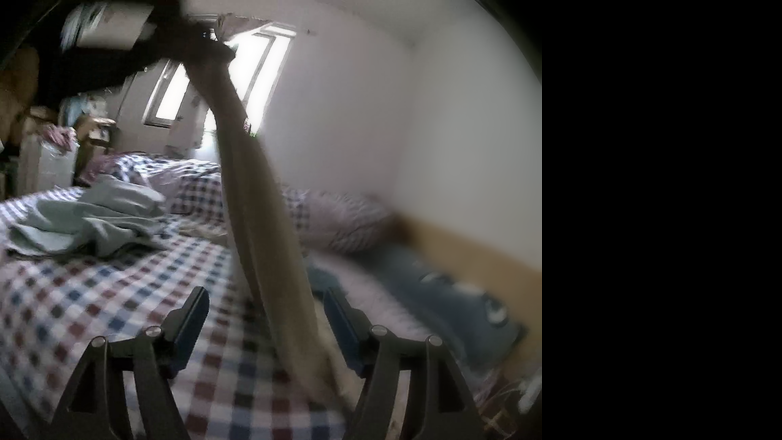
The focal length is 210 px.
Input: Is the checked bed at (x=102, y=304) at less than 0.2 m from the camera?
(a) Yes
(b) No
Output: (b) No
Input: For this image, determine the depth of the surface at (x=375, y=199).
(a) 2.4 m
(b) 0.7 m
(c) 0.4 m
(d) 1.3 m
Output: (d) 1.3 m
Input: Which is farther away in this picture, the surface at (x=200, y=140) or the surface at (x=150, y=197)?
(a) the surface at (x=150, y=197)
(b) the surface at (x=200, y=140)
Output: (b) the surface at (x=200, y=140)
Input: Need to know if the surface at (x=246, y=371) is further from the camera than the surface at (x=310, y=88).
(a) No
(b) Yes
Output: (a) No
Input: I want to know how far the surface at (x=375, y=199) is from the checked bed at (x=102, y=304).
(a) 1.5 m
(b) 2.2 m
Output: (a) 1.5 m
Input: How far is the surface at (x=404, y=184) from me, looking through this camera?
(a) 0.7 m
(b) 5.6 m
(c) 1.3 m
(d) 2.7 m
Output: (c) 1.3 m
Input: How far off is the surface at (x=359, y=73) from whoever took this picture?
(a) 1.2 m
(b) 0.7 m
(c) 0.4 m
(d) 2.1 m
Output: (a) 1.2 m
